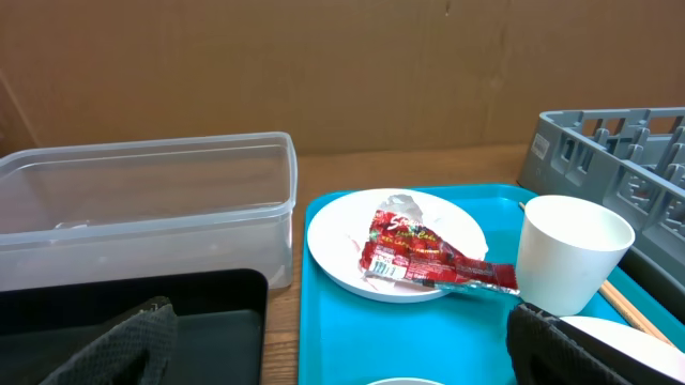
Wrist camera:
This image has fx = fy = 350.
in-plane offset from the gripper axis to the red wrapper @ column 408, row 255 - Right: 5.8 cm, down: 11.3 cm.
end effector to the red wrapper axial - 18.4 cm.
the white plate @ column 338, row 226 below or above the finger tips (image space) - Above.
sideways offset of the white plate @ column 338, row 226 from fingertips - Left: 0.6 cm.
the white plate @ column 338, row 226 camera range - 40.6 cm.
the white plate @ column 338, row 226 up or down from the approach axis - Down.
